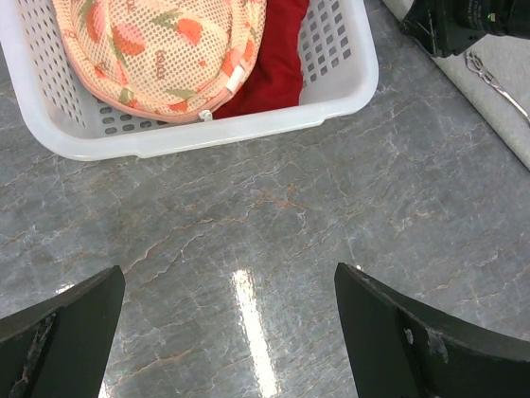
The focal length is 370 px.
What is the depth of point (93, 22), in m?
0.292
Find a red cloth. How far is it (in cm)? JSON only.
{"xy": [272, 87], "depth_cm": 33.3}
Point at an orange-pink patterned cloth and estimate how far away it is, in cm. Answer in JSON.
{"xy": [167, 61], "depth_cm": 30.2}
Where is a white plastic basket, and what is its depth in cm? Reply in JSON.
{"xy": [72, 135], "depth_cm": 24.2}
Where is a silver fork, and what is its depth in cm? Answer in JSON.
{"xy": [474, 62], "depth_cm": 46.3}
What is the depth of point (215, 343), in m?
0.349
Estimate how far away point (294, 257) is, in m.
0.378
